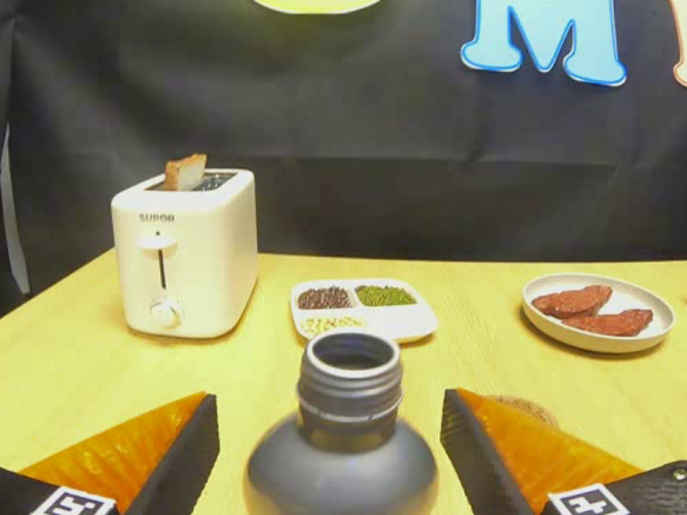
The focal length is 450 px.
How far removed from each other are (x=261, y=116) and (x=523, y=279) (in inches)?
20.06

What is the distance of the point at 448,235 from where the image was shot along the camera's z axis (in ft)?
2.545

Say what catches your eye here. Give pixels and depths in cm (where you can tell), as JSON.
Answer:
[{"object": "grey bottle", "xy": [340, 508], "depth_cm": 11.2}, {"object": "wooden table", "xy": [43, 372], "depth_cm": 34.3}, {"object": "brown coaster", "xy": [528, 407]}, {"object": "white toaster", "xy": [183, 254], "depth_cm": 38.2}]

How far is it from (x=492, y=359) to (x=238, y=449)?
0.869 ft

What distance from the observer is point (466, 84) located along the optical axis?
2.291 ft

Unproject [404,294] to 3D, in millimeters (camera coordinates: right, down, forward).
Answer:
(77, 55, 569)

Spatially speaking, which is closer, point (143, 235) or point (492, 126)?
point (143, 235)

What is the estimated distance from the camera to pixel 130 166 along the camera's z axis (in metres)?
0.727

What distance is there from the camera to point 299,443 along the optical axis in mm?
124

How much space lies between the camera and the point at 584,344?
0.424m

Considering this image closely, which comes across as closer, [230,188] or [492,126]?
[230,188]

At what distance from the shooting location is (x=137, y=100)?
0.688 metres

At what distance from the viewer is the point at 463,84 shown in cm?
69.8

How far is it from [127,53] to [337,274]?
574mm

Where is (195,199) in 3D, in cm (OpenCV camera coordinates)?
(-13.0, -5.7, 37.9)

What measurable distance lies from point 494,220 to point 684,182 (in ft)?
1.543

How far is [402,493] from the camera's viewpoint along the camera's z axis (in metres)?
0.117
